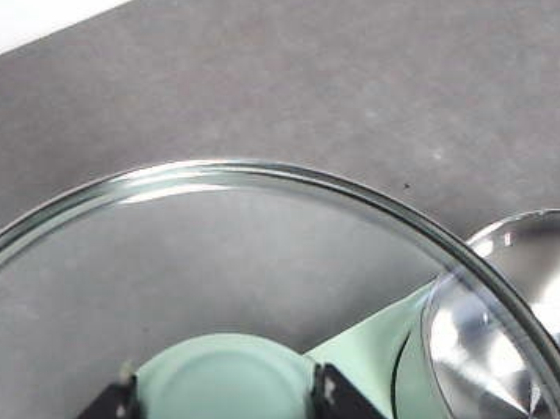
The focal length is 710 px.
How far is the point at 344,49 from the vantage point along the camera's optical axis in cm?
61.5

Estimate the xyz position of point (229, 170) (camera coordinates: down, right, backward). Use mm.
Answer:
(-10, -13, -182)

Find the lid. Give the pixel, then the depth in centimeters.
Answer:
[105,270], 47.3 centimeters

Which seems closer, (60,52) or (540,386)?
(540,386)

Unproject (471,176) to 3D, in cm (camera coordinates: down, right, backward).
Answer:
(-2.5, 14.4, -55.2)

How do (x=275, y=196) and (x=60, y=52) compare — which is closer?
(x=275, y=196)

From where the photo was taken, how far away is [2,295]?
47.2 centimetres

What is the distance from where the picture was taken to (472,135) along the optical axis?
573mm

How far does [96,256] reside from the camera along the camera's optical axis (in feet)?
1.549

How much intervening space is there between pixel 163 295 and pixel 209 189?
0.999ft

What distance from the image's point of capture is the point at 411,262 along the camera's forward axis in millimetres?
509

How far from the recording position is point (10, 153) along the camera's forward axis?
21.60 inches

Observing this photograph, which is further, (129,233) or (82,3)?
(82,3)

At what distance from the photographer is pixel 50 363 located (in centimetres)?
45.4

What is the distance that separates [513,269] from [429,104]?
23.9 centimetres

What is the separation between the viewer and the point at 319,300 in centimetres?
49.0

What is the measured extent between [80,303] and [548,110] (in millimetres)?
393

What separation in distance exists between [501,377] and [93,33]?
1.450ft
